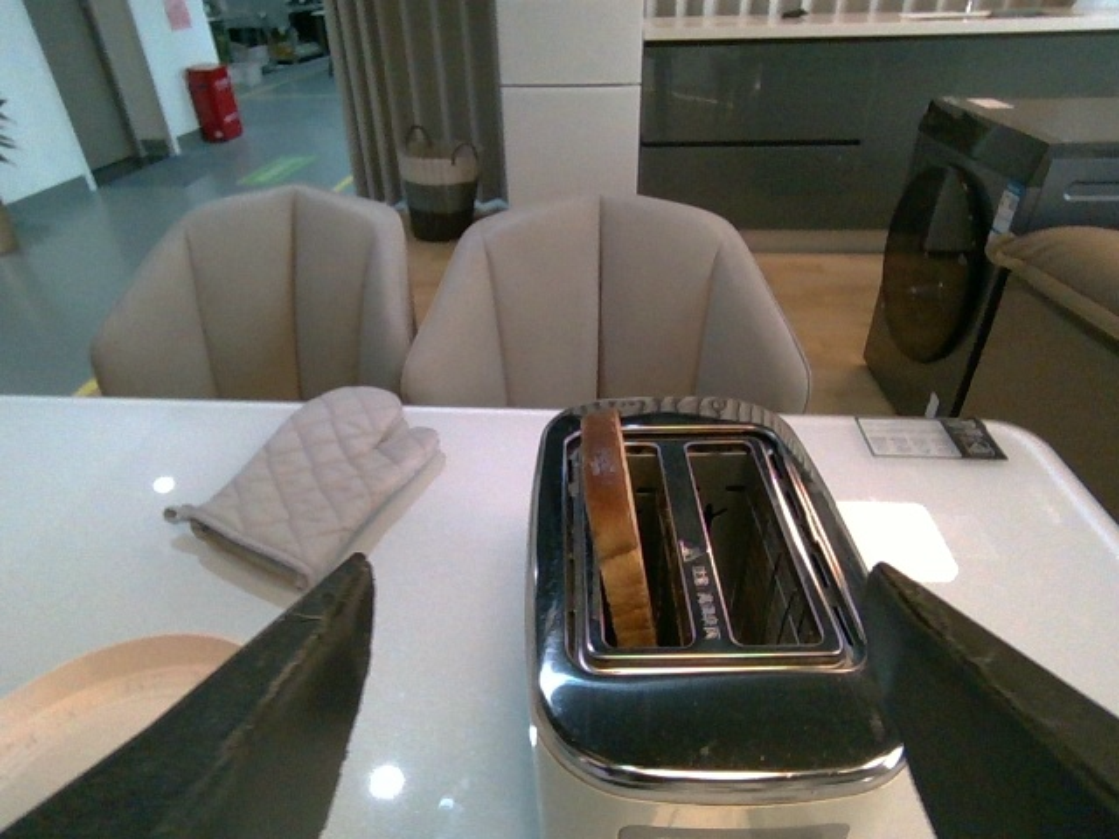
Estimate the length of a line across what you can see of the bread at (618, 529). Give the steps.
Actual size ≈ 2.0 cm
Edges: (591, 534), (636, 527)
Apparent size = √((636 − 591)² + (534 − 527)²) = 46 px
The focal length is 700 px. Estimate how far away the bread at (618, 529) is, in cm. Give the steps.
Distance from the camera = focal length × actual size ÷ apparent size = 700 × 2.0 ÷ 46 = 30.4 cm
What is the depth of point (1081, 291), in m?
1.28
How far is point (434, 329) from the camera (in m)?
0.87
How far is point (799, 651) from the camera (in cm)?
27.7
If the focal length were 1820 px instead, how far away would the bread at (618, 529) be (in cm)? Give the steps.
Distance from the camera = focal length × actual size ÷ apparent size = 1820 × 2.0 ÷ 46 = 79.1 cm
